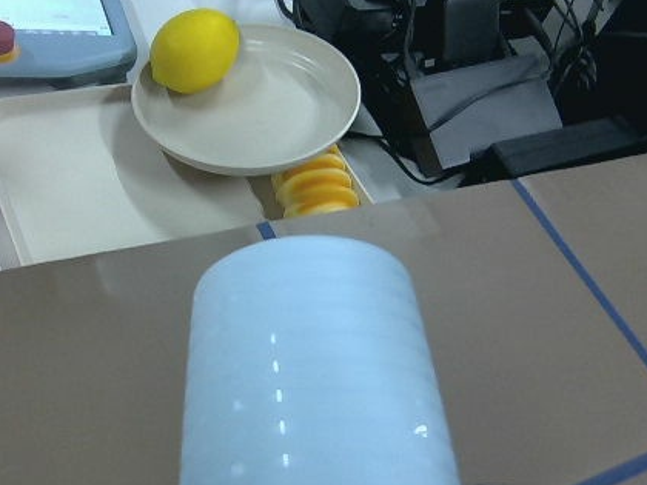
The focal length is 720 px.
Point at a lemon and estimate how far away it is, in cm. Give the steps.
Location: (194, 50)
Endpoints: (180, 91), (207, 9)
Size in the image = sqrt((207 - 180)**2 + (91 - 9)**2) = 86 px
Actual size ~ 7.3 cm
Depth = focal length * actual size / size in the image = 720 * 7.3 / 86 = 61.1 cm
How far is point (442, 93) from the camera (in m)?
0.640
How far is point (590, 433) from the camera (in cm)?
46.7
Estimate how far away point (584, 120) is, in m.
0.689
